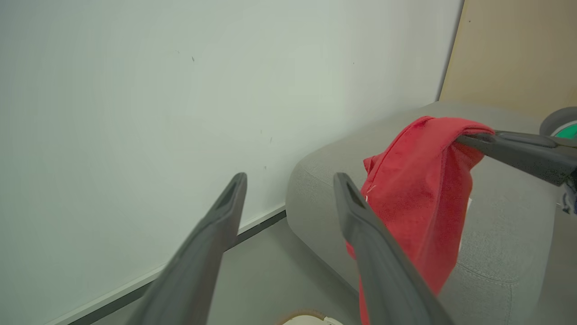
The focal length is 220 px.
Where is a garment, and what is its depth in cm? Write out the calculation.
Location: (415, 190)
Opposite edges: (365, 181), (465, 211)
Size in the image = sqrt((465 - 365)^2 + (211 - 181)^2) = 104 px
Real size ≈ 9.9 cm
Depth = focal length * real size / size in the image = 220 * 9.9 / 104 = 20.9 cm
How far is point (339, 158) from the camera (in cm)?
59.5
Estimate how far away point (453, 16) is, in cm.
112.8
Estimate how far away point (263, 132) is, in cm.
67.3
